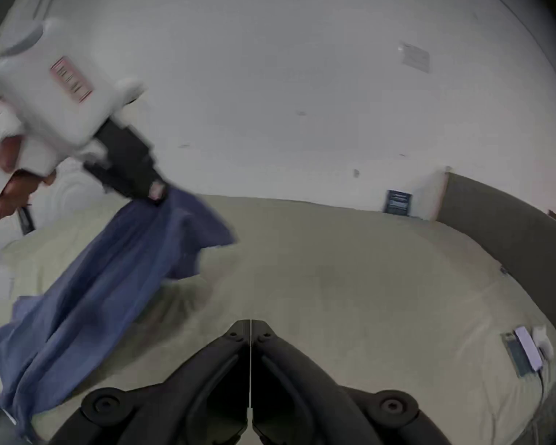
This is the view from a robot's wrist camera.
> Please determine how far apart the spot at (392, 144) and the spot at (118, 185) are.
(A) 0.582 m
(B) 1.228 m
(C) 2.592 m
(B) 1.228 m
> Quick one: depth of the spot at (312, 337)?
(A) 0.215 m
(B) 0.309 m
(B) 0.309 m
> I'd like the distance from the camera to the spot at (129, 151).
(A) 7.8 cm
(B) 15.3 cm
(B) 15.3 cm
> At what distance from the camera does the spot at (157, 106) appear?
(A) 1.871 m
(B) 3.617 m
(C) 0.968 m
(C) 0.968 m
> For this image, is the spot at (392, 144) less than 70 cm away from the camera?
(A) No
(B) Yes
(A) No
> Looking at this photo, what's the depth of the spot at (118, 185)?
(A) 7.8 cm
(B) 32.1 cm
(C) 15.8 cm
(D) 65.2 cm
(C) 15.8 cm
